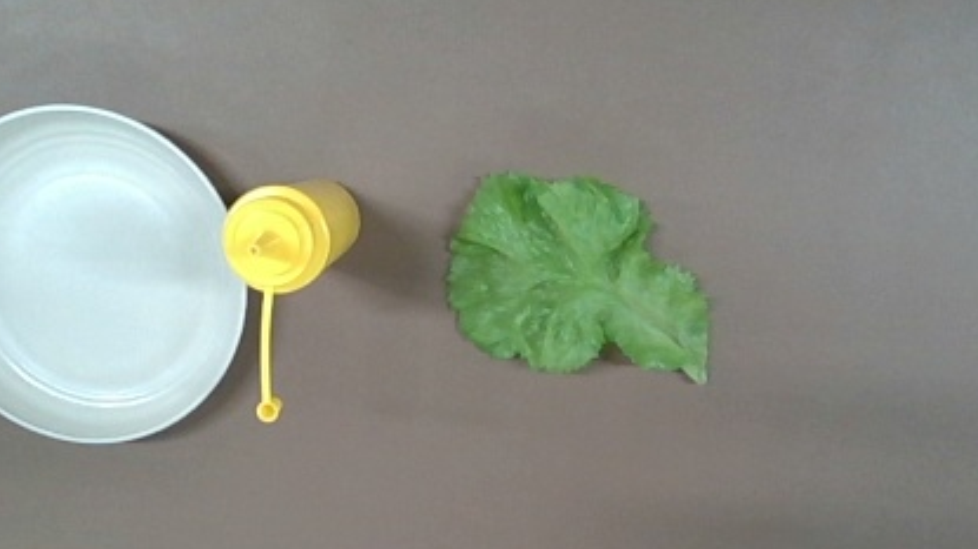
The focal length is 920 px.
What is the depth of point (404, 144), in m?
0.525
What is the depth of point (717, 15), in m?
0.499
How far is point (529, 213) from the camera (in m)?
0.516
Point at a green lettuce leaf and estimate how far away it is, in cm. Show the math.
Position in the image: (554, 276)
Edge pixels: (451, 267), (696, 282)
Span in the image = √((696 − 451)² + (282 − 267)²) = 245 px
Real span ≈ 14.2 cm
Distance = focal length × real span ÷ span in the image = 920 × 14.2 ÷ 245 = 53.3 cm
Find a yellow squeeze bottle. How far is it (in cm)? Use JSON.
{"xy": [288, 234], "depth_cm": 38.8}
